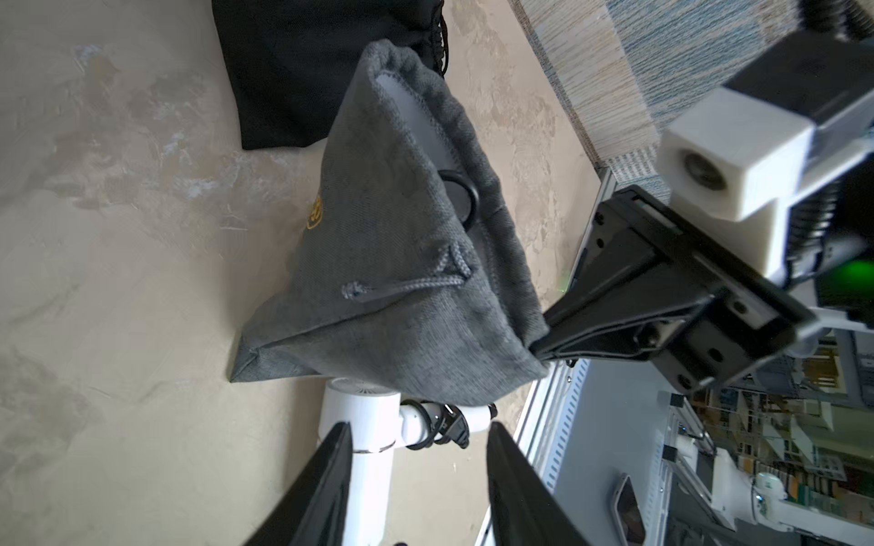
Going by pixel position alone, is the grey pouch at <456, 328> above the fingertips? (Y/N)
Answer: Y
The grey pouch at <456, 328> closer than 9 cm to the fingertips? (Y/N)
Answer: Y
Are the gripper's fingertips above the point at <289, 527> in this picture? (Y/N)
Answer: Y
